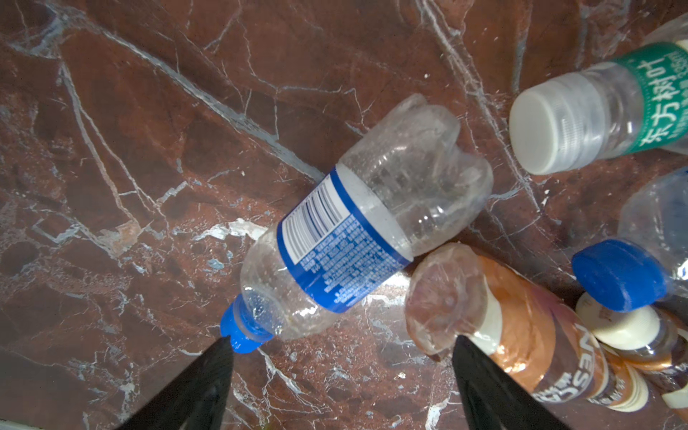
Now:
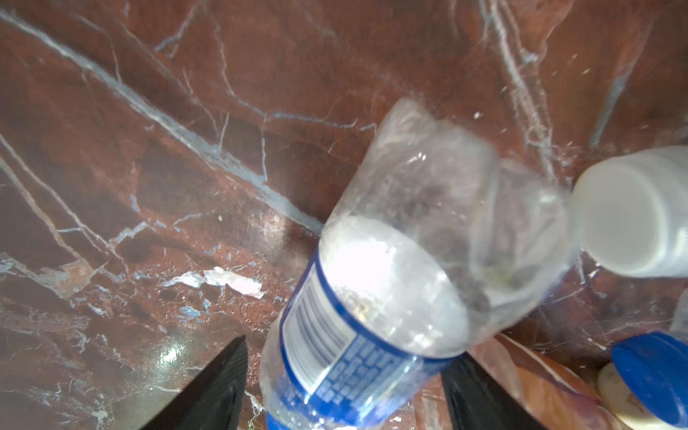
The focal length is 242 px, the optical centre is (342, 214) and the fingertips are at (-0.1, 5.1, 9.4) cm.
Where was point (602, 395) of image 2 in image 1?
[581, 320]
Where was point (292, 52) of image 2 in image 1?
[295, 43]
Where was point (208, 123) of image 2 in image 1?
[237, 98]
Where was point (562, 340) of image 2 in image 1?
[536, 272]
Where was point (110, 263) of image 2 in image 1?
[155, 221]
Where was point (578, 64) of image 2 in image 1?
[489, 34]
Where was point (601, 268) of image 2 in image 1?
[550, 195]
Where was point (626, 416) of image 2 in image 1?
[599, 330]
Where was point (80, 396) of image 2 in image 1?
[112, 366]
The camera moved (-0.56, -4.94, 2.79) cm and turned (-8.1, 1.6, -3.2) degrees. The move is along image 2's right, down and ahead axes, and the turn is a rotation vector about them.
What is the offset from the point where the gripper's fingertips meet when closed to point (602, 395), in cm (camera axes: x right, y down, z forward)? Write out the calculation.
In image 1: (581, 320)
Lens distortion: small
Corrected for the turn = (581, 320) rotated by (8.1, -1.6, 3.2) degrees = (551, 291)
Parallax in y = 291 - 395 = -104 px
Pixels from centre = 291 - 214 = 77 px
Depth = (focal length * move down - pixels from centre * move ahead) / parallax = (242 * (-4.94) - 77 * 2.79) / (-104) = (-1195.48 - 214.83) / (-104) = -1410.31 / (-104) = 13.6 cm
Right of the camera ≈ 14.7 cm
Down from the camera ≈ 9.5 cm
Offset = (right, down, depth) - fingertips = (14.7, 9.5, 13.6) - (-0.1, 5.1, 9.4) = (14.8, 4.4, 4.2) cm
Between the fingers? no
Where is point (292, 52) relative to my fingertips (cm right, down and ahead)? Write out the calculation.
In image 1: (295, 43)
Lens distortion: small, but non-square pixels can throw off triangulation
Estimated depth ≈ 8.6 cm
Right of the camera ≈ -1.8 cm
Down from the camera ≈ -5.4 cm
Offset = (right, down, depth) - fingertips = (-1.8, -5.4, 8.6) - (-0.1, 5.1, 9.4) = (-1.7, -10.5, -0.8) cm
Between the fingers? no
